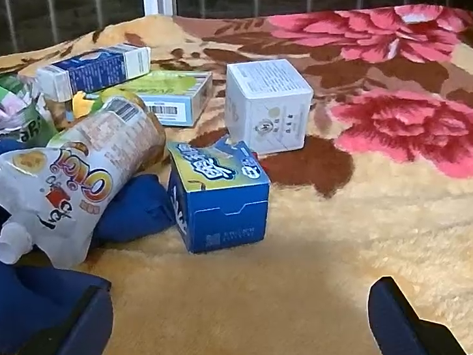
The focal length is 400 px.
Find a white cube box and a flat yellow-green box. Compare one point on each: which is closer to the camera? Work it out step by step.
White cube box: pixel (268, 105), depth: about 32.3 cm
Flat yellow-green box: pixel (166, 95), depth: about 36.8 cm
Comparison: 32.3 < 36.8
Closer: white cube box
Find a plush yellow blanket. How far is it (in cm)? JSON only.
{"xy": [303, 353], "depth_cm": 17.7}
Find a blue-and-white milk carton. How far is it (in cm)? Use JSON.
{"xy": [94, 69], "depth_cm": 37.4}
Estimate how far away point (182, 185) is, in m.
0.244
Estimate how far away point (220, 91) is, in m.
0.461
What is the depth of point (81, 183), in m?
0.227
